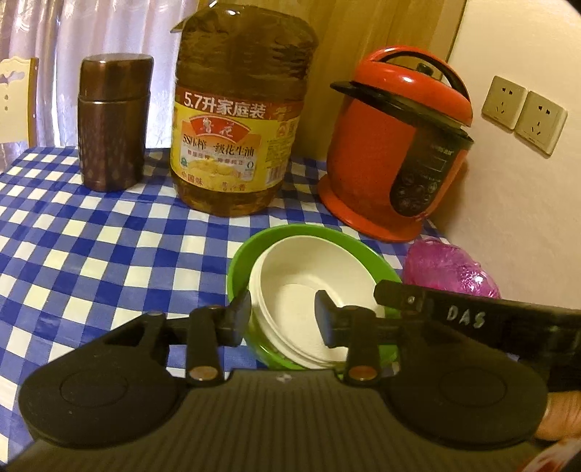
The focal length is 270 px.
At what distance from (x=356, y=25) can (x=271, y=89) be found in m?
0.28

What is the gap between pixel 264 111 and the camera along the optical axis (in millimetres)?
270

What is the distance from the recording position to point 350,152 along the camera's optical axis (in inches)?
14.17

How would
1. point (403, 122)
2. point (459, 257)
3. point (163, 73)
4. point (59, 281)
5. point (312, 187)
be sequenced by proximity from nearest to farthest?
point (59, 281)
point (403, 122)
point (459, 257)
point (312, 187)
point (163, 73)

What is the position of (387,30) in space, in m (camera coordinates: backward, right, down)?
(-0.375, 0.193, -0.372)

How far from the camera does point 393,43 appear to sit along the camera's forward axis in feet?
1.29

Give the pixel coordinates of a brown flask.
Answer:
(113, 123)

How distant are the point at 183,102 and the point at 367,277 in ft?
0.87

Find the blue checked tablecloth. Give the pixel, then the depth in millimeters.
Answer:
[91, 247], 254 millimeters

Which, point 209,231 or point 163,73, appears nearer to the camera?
point 209,231

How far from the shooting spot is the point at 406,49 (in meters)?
0.31

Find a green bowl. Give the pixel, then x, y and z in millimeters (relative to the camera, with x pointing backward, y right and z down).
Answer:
[247,251], at (-205, -28, 16)

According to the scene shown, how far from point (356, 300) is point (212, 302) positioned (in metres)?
0.14

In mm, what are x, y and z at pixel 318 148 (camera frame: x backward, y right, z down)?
(-529, 70, -165)

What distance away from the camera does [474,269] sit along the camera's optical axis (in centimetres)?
31.0

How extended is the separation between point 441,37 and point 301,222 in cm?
49.8

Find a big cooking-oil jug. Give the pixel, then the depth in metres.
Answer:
[236,120], 0.268 metres

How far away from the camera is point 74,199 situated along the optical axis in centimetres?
29.9

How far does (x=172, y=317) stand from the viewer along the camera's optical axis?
22.5 cm

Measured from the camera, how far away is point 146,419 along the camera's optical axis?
4.1cm

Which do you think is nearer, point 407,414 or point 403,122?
point 407,414
